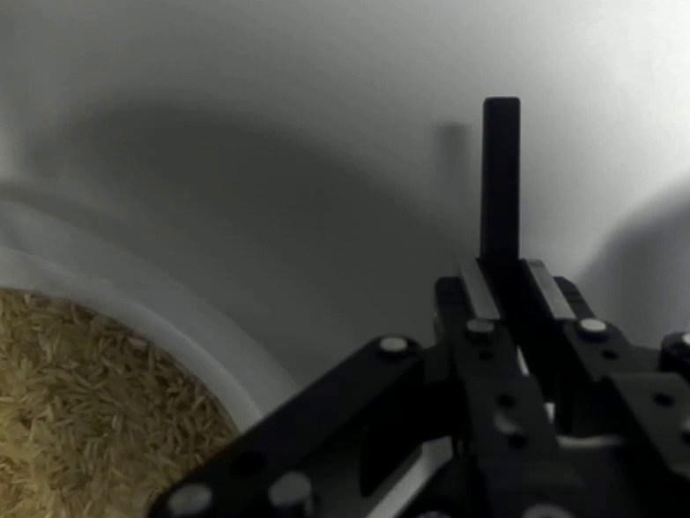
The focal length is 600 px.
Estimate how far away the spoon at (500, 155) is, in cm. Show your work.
True size ≈ 4.6 cm
Edges: (499, 265), (501, 97)
Size in the image = sqrt((501 - 499)^2 + (265 - 97)^2) = 168 px
Distance = focal length * true size / size in the image = 600 * 4.6 / 168 = 16.4 cm
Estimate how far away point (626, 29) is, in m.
0.19
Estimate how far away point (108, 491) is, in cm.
21.5
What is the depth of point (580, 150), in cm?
19.3
